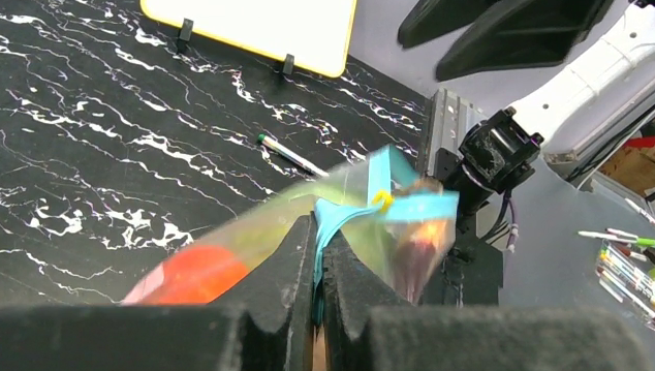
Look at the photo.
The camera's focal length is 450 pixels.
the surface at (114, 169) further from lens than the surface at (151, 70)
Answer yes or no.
No

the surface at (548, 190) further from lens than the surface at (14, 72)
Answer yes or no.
Yes

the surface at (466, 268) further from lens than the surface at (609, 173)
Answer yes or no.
No

